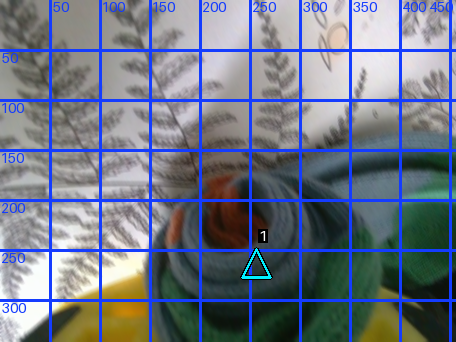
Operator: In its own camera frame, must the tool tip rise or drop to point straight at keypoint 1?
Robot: Up
